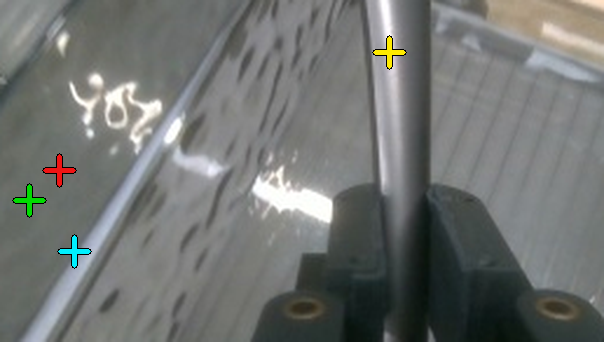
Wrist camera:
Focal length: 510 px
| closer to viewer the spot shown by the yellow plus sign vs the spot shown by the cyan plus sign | the spot shown by the yellow plus sign |
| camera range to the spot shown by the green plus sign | 176 mm |
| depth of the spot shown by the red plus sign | 182 mm |
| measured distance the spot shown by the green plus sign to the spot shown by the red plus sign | 14 mm |
